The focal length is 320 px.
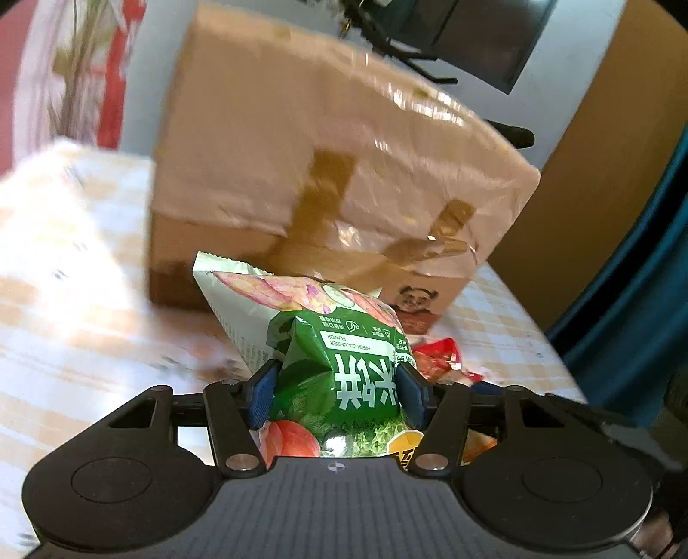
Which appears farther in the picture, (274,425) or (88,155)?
(88,155)

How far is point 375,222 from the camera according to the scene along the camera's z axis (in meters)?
0.233

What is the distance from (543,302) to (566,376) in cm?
44.1

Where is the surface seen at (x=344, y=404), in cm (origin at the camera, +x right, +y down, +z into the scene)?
(0.3, 4.3, 11.6)

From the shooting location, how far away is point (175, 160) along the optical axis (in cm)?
16.9

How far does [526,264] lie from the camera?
78.0 cm

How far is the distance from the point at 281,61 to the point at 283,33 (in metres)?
0.017

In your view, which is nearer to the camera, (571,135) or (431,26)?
(571,135)

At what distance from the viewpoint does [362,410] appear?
119mm

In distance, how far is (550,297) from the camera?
2.479 ft

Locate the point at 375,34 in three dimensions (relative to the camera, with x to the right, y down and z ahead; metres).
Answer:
(0.152, -0.975, 0.927)

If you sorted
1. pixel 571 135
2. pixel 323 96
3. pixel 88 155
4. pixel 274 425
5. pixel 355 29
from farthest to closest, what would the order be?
pixel 355 29 → pixel 571 135 → pixel 88 155 → pixel 323 96 → pixel 274 425

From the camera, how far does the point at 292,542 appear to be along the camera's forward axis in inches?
1.52

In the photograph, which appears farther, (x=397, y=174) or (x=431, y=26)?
(x=431, y=26)

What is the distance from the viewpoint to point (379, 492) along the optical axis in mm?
51

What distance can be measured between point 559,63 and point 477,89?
434mm

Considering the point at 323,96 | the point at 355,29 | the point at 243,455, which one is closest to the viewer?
the point at 243,455

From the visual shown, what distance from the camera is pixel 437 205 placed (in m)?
0.235

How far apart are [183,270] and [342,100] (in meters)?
0.165

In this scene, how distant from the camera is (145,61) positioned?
0.694 m

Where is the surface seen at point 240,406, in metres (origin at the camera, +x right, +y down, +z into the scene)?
(-0.029, 0.036, 0.092)

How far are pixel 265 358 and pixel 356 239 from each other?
0.130 metres

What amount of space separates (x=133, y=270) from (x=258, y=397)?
210 millimetres
